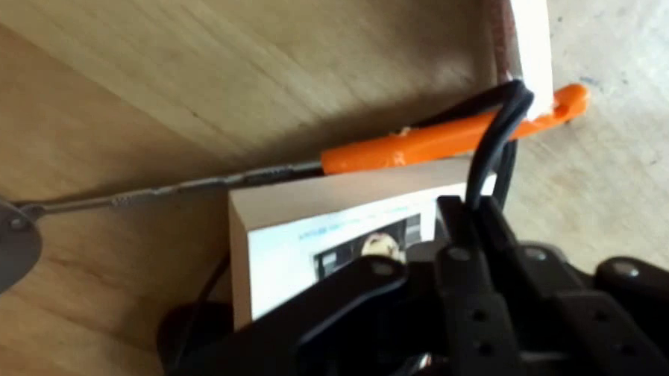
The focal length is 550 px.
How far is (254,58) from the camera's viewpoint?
7.73 inches

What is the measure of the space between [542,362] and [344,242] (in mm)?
94

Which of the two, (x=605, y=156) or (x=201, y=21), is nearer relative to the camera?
(x=201, y=21)

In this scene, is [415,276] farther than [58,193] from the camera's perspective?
No

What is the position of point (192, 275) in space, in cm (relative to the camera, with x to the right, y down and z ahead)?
(-6.3, 3.9, 25.0)

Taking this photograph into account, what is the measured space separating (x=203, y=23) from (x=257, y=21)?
0.018 m

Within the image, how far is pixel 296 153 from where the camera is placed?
0.721 feet

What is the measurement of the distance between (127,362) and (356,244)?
157mm

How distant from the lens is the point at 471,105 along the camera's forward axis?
0.660ft

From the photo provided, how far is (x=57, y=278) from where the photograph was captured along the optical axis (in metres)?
0.244

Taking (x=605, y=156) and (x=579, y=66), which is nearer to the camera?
(x=579, y=66)

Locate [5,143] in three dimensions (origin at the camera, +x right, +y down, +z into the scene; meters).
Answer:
(-0.120, -0.016, 0.208)

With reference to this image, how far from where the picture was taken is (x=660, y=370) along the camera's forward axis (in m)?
0.081

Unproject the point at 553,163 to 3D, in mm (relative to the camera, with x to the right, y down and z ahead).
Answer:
(95, -11, 232)

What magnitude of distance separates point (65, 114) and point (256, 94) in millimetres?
69

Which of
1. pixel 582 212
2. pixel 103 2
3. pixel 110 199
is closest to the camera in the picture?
pixel 103 2

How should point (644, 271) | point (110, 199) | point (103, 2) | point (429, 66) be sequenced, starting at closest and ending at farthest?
point (644, 271), point (103, 2), point (429, 66), point (110, 199)

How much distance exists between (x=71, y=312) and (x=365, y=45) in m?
0.178

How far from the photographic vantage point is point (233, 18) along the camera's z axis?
0.188m

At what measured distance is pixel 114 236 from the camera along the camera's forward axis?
235 millimetres

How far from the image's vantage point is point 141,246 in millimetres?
239

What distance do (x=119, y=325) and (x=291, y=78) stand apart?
147mm

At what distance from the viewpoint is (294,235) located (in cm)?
17.4
